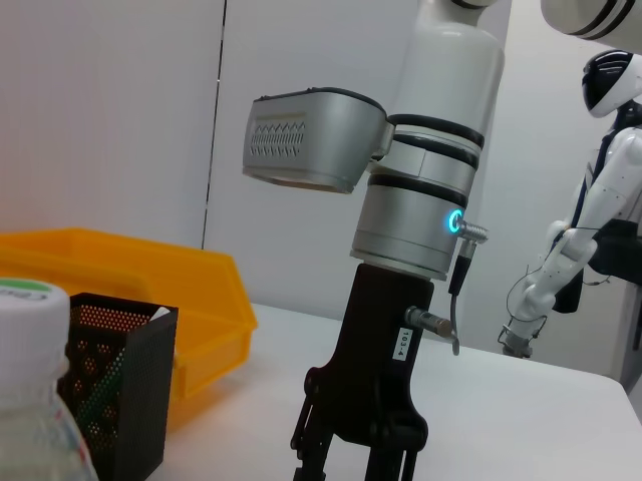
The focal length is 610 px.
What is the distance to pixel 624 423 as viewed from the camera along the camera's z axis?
2.046 ft

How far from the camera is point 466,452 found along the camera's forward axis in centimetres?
51.3

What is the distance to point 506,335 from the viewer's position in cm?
215.3

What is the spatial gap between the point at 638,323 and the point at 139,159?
1.87 meters

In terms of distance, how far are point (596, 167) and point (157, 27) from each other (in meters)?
1.57

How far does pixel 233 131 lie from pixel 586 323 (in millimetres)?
2066

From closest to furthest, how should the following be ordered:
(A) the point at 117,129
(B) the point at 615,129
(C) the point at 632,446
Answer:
(C) the point at 632,446 < (A) the point at 117,129 < (B) the point at 615,129

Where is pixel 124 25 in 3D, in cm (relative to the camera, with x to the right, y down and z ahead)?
(-21.5, -24.8, 69.9)

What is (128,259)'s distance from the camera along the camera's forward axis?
2.002 feet

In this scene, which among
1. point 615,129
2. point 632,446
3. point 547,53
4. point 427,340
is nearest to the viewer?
point 632,446

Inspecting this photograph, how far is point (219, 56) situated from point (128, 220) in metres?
0.30

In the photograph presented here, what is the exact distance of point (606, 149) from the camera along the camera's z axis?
188.6cm

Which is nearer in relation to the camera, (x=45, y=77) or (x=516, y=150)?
(x=45, y=77)

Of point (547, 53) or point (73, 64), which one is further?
point (547, 53)

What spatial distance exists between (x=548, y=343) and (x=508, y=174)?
720 mm

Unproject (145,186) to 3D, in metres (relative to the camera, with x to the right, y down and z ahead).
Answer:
(-0.215, -0.073, 0.786)

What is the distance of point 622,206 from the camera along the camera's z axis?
182.7cm

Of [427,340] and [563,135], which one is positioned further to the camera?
[563,135]

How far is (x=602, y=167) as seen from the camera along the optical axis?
1.88 metres

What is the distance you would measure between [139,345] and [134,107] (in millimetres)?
452

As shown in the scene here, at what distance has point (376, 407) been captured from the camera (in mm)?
326

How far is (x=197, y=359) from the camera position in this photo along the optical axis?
474mm

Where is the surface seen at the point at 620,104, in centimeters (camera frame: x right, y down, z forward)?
(97.1, -44.2, 195.9)
